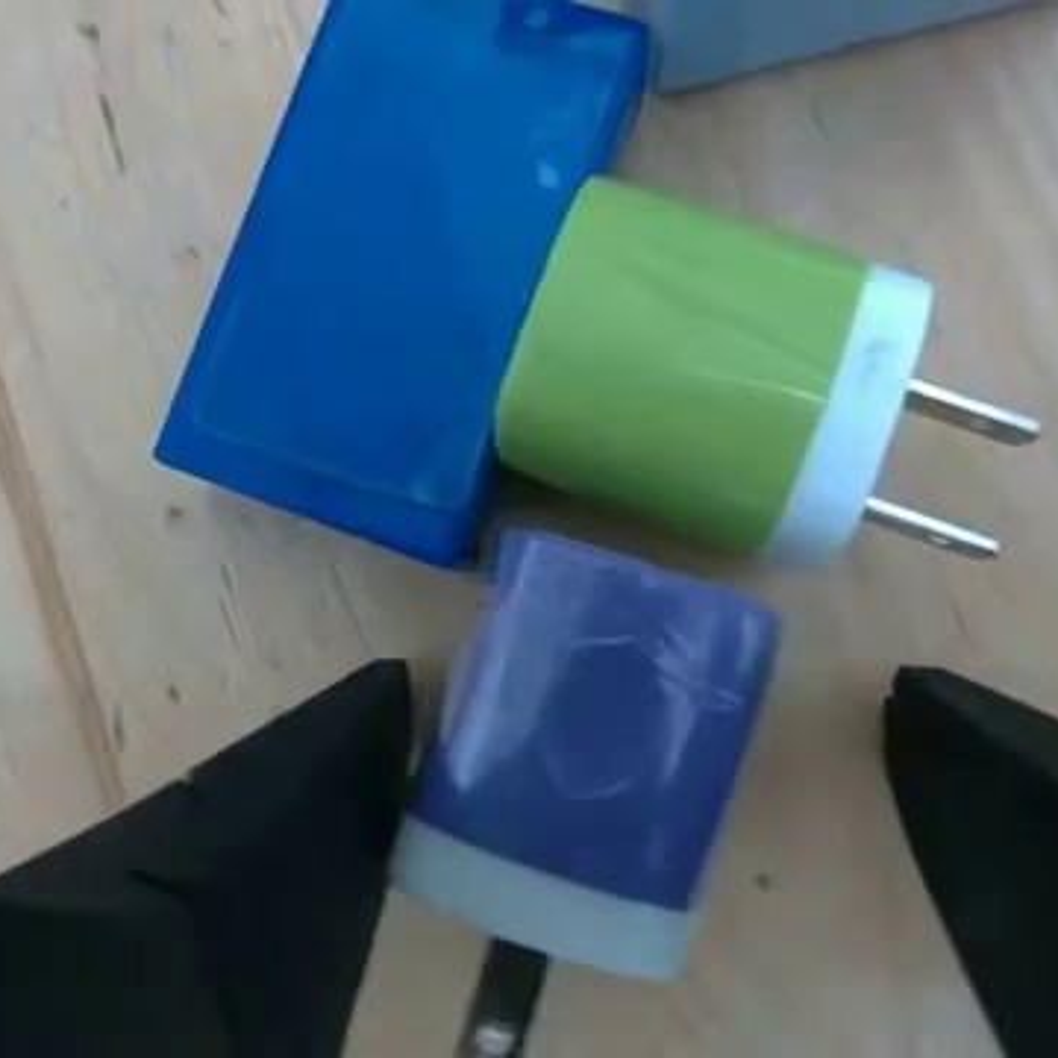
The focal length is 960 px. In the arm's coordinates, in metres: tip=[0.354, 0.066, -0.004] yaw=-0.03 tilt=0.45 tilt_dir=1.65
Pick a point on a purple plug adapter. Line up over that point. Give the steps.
Purple plug adapter: pixel (592, 733)
Going straight down, the gripper lands at: (641, 697)
Offset right in the image ≈ -0.006 m
Offset up in the image ≈ 0.000 m
Image right, in the arm's axes = (cos(yaw), sin(yaw)) = (cos(-0.03), sin(-0.03)) = (1.000, -0.030)
Image up, in the arm's axes = (-sin(yaw), cos(yaw)) = (0.030, 1.000)
Move = offset right × image right + offset up × image up = -0.006 × (1.000, -0.030) + 0.000 × (0.030, 1.000) = (-0.006, 0.000) m
Target = tip + move = (0.354, 0.066) + (-0.006, 0.000) = (0.348, 0.066) m
Distance to move = √((-0.006)² + 0.000²) = 0.006 m
Lined up before the move (within 0.02 m)? 0.006 < 0.02, so yes
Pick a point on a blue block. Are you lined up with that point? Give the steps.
Blue block: pixel (389, 280)
Going straight down, the gripper lands at: (641, 697)
Offset right in the image ≈ -0.026 m
Offset up in the image ≈ 0.042 m
Image right, in the arm's axes = (cos(yaw), sin(yaw)) = (cos(-0.03), sin(-0.03)) = (1.000, -0.030)
Image up, in the arm's axes = (-sin(yaw), cos(yaw)) = (0.030, 1.000)
Move = offset right × image right + offset up × image up = -0.026 × (1.000, -0.030) + 0.042 × (0.030, 1.000) = (-0.025, 0.043) m
Target = tip + move = (0.354, 0.066) + (-0.025, 0.043) = (0.329, 0.109) m
Distance to move = √((-0.025)² + 0.043²) = 0.050 m
Lined up (within 0.02 m)? 0.050 ≥ 0.02, so no
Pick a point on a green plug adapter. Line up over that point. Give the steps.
Green plug adapter: pixel (695, 371)
Going straight down, the gripper lands at: (641, 697)
Offset right in the image ≈ 0.003 m
Offset up in the image ≈ 0.031 m
Image right, in the arm's axes = (cos(yaw), sin(yaw)) = (cos(-0.03), sin(-0.03)) = (1.000, -0.030)
Image up, in the arm's axes = (-sin(yaw), cos(yaw)) = (0.030, 1.000)
Move = offset right × image right + offset up × image up = 0.003 × (1.000, -0.030) + 0.031 × (0.030, 1.000) = (0.004, 0.031) m
Target = tip + move = (0.354, 0.066) + (0.004, 0.031) = (0.358, 0.097) m
Distance to move = √(0.004² + 0.031²) = 0.031 m
Lined up before the move (within 0.02 m)? 0.031 ≥ 0.02, so no
